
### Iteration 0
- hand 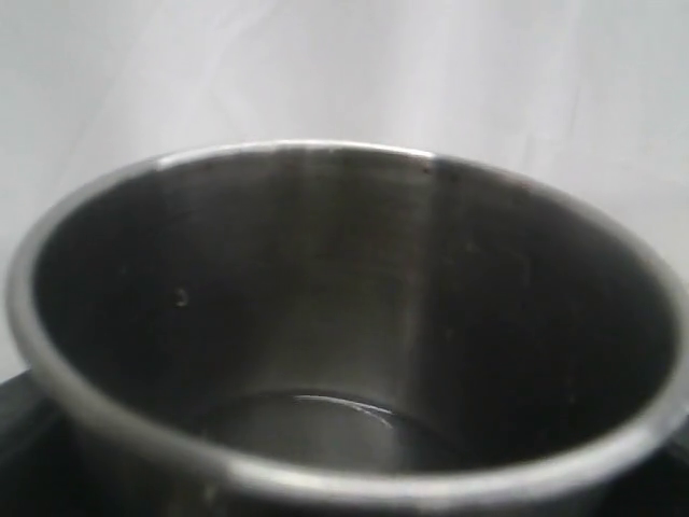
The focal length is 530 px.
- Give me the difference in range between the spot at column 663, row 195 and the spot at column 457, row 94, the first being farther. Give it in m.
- 0.156 m

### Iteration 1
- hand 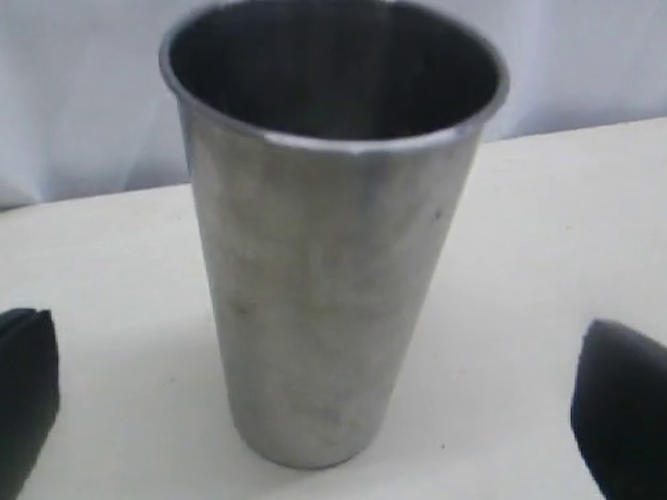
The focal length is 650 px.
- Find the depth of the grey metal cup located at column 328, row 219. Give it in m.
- 0.160 m

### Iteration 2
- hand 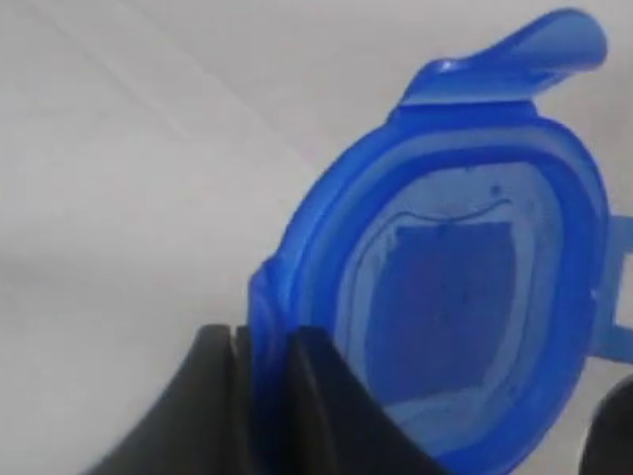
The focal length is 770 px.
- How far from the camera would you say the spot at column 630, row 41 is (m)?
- 0.414 m

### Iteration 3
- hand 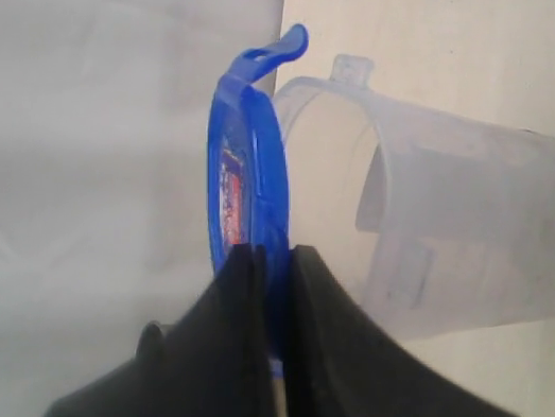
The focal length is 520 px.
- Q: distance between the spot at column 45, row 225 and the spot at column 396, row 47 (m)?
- 0.334 m
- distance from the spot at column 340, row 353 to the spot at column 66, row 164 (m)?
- 0.444 m
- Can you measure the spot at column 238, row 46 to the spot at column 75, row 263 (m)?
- 0.261 m

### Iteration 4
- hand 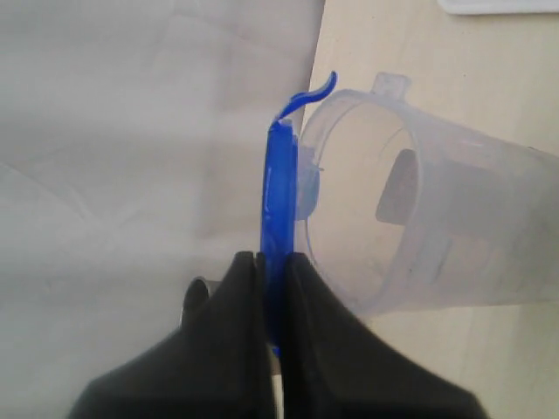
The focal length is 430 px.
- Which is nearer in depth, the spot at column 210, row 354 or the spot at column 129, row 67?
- The spot at column 210, row 354
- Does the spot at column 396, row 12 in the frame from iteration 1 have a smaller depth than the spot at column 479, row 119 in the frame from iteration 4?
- Yes
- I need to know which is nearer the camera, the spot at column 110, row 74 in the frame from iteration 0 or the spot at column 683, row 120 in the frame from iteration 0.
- The spot at column 110, row 74 in the frame from iteration 0

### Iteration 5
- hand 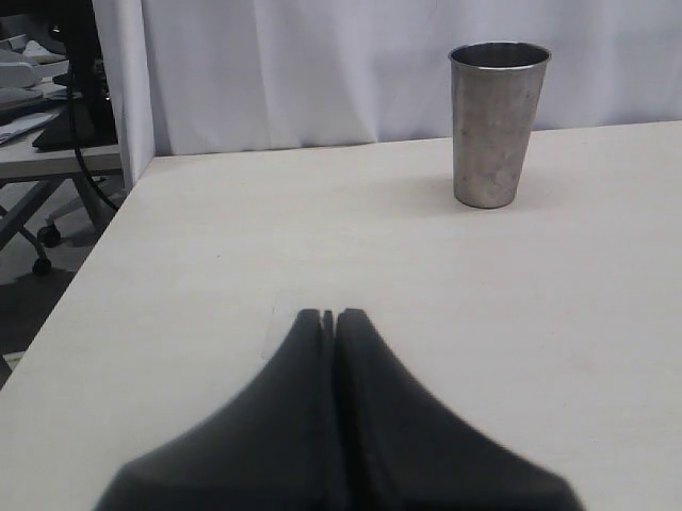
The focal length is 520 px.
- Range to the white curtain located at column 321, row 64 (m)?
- 0.638 m
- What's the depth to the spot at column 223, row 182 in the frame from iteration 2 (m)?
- 0.400 m
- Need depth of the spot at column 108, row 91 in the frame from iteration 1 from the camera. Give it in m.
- 0.335 m
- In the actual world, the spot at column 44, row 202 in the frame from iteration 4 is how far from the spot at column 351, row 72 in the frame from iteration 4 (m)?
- 0.350 m
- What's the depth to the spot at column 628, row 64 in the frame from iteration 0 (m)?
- 0.413 m
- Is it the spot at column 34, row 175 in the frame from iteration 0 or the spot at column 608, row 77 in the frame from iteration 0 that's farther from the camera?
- The spot at column 608, row 77 in the frame from iteration 0
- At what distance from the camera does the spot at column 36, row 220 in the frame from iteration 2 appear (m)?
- 0.387 m
